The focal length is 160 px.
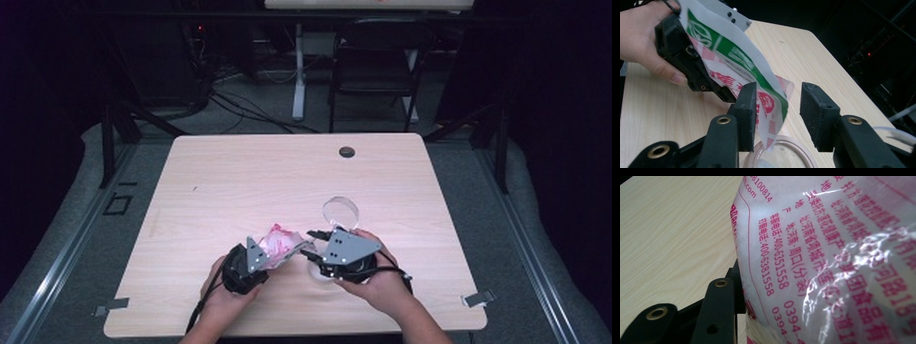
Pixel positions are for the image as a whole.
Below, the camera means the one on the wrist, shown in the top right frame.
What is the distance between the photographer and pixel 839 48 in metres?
1.55

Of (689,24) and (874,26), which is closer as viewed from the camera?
(689,24)

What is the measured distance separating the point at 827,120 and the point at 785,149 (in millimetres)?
130

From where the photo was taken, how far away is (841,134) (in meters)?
0.07

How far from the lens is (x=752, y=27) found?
506 millimetres

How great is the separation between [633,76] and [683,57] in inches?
5.70

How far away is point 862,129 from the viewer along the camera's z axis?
0.208 feet

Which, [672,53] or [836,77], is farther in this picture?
[836,77]

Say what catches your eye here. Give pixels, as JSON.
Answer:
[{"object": "packet", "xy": [759, 88]}, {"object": "clear round bowl", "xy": [782, 158]}]

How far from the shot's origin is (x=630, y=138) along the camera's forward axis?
194 millimetres

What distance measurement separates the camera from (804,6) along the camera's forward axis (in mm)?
1481

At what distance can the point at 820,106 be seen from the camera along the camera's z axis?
7.5cm

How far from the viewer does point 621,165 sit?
176mm

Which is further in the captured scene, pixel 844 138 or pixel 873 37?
pixel 873 37

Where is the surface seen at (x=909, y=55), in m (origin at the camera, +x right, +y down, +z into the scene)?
(1.159, -0.237, 1.320)

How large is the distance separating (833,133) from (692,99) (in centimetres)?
24.4

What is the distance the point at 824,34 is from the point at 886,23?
60.7 cm

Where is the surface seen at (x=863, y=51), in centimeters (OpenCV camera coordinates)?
(109.5, -37.2, 183.0)
